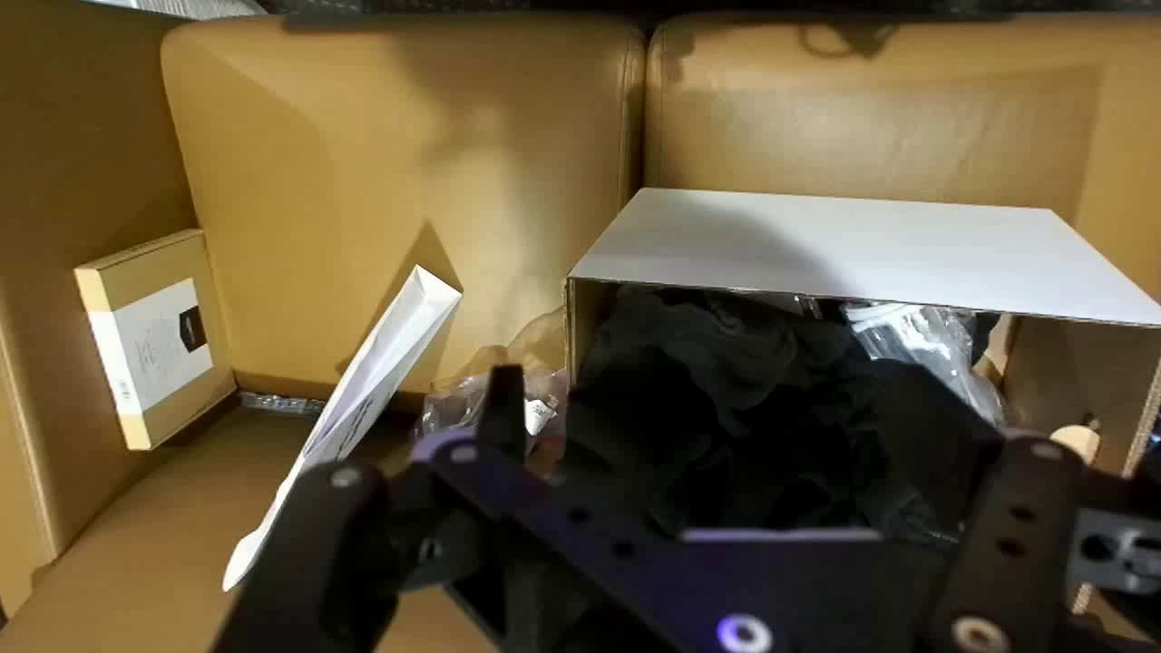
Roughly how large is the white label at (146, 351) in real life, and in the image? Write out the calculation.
True size ≈ 12.3 cm
Edges: (104, 365), (203, 333)
Apparent size = √((203 − 104)² + (365 − 333)²) = 104 px
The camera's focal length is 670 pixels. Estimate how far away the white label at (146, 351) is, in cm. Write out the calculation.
Distance = focal length × true size ÷ apparent size = 670 × 12.3 ÷ 104 = 79.2 cm
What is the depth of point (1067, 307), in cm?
41.9
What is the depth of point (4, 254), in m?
0.644
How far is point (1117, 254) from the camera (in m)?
0.647
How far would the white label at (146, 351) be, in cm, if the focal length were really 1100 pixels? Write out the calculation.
Distance = focal length × true size ÷ apparent size = 1100 × 12.3 ÷ 104 = 130.1 cm
